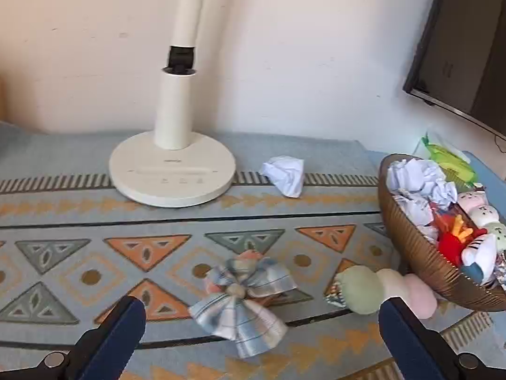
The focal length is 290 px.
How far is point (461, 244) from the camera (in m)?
0.245
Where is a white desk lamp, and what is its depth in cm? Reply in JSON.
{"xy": [172, 166], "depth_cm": 32.8}
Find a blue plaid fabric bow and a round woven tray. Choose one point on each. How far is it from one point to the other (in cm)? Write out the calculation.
Blue plaid fabric bow: pixel (229, 315), depth ≈ 19.4 cm
Round woven tray: pixel (428, 264), depth ≈ 23.3 cm
Difference in the image plane ≈ 17.9 cm
Depth difference = 23.3 − 19.4 = 3.9 cm
Straight-line distance = √(difference in the image plane² + depth difference²) = √(17.9² + 3.9²) = 18.3 cm
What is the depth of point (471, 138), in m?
0.610
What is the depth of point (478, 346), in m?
0.234
